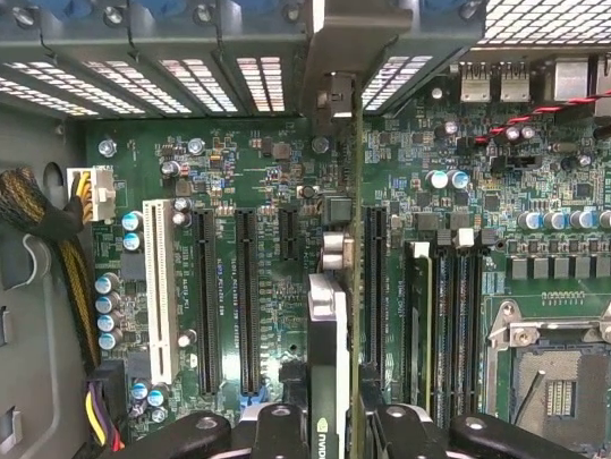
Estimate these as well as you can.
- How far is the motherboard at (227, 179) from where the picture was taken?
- 214 mm
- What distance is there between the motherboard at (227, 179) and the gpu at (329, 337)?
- 106 mm
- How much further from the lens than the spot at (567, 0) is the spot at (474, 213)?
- 84 mm
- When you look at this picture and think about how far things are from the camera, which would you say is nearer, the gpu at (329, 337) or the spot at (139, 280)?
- The gpu at (329, 337)
